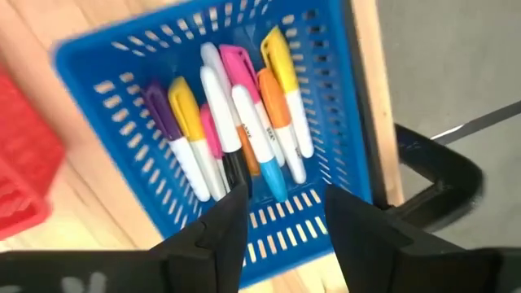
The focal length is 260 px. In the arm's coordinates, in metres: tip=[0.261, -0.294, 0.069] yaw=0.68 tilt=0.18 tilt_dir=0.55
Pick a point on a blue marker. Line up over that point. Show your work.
Blue marker: at (257, 137)
Spot straight below the gripper: (260, 141)
Offset right in the picture ~ -0.002 m
Offset up in the picture ~ 0.003 m
Picture right, in the arm's axes = (cos(yaw), sin(yaw)) = (cos(0.68), sin(0.68)) = (0.778, 0.629)
Picture up, in the arm's axes = (-sin(yaw), cos(yaw)) = (-0.629, 0.778)
Move = offset right * picture right + offset up * picture up = -0.002 * (0.778, 0.629) + 0.003 * (-0.629, 0.778) = (-0.003, 0.001) m
Goal = tip + move = (0.261, -0.294) + (-0.003, 0.001) = (0.258, -0.293) m
Length of the move = sqrt((-0.003)**2 + 0.001**2) = 0.003 m
Lined up before moving (within 0.02 m)? 0.003 < 0.02, so yes
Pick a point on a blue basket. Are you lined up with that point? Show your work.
Blue basket: at (143, 50)
Spot straight below the gripper: (260, 141)
Offset right in the picture ~ -0.060 m
Offset up in the picture ~ 0.054 m
Picture right, in the arm's axes = (cos(yaw), sin(yaw)) = (cos(0.68), sin(0.68)) = (0.778, 0.629)
Picture up, in the arm's axes = (-sin(yaw), cos(yaw)) = (-0.629, 0.778)
Move = offset right * picture right + offset up * picture up = -0.060 * (0.778, 0.629) + 0.054 * (-0.629, 0.778) = (-0.081, 0.004) m
Goal = tip + move = (0.261, -0.294) + (-0.081, 0.004) = (0.180, -0.290) m
Length of the move = sqrt((-0.081)**2 + 0.004**2) = 0.081 m
Lined up (within 0.02 m)? 0.081 >= 0.02, so no
